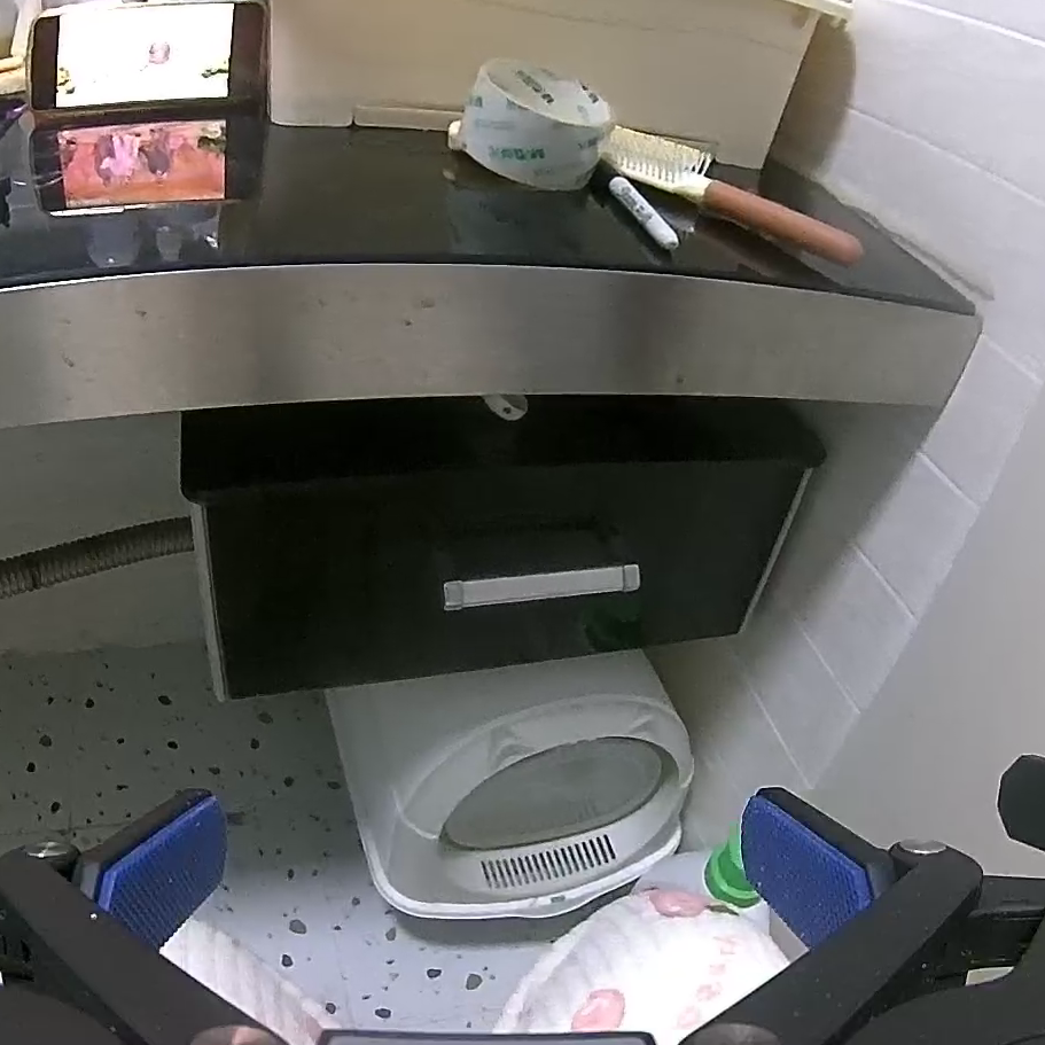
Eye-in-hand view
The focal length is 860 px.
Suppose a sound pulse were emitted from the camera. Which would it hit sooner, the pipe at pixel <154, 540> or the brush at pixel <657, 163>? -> the brush
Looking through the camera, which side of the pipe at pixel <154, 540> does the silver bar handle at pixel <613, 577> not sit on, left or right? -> left
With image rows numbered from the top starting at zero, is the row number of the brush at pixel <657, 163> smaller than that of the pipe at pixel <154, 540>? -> yes
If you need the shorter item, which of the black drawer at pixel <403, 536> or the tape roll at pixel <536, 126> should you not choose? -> the black drawer
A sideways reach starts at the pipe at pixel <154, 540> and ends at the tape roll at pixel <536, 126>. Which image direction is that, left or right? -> right
